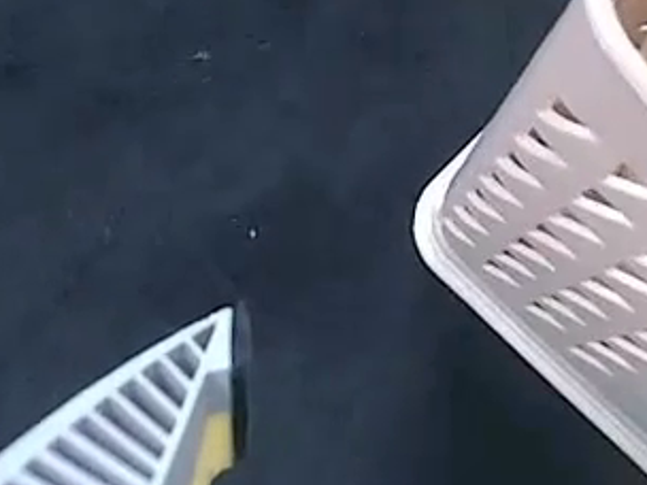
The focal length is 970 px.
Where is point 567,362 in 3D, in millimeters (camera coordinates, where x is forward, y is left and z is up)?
(266, -65, -32)

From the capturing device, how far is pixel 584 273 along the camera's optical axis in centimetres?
20.9

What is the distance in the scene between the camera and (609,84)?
0.146 meters

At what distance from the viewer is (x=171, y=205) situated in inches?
10.96

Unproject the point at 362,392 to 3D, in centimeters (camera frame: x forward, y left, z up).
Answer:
(27.7, -1.1, -4.2)

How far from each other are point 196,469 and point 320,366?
166mm

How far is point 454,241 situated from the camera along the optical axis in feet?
0.862

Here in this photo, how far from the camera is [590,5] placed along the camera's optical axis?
14.1cm

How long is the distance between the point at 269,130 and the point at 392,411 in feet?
0.289

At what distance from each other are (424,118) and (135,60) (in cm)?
8.8

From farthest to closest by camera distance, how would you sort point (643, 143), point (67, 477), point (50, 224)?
point (50, 224)
point (643, 143)
point (67, 477)

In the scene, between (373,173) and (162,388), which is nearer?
(162,388)

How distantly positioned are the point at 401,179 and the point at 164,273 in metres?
0.074

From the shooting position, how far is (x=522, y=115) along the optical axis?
0.178 meters

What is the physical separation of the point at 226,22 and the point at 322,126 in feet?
0.142

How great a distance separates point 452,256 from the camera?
0.274 metres

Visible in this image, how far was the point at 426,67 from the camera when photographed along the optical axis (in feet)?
0.958

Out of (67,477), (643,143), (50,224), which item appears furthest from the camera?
(50,224)

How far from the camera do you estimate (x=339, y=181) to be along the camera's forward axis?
28.4cm

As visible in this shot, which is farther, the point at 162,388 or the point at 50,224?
the point at 50,224

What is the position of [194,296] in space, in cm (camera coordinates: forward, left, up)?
(27.6, 3.7, -1.5)

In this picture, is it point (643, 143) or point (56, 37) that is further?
point (56, 37)

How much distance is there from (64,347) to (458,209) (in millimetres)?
116
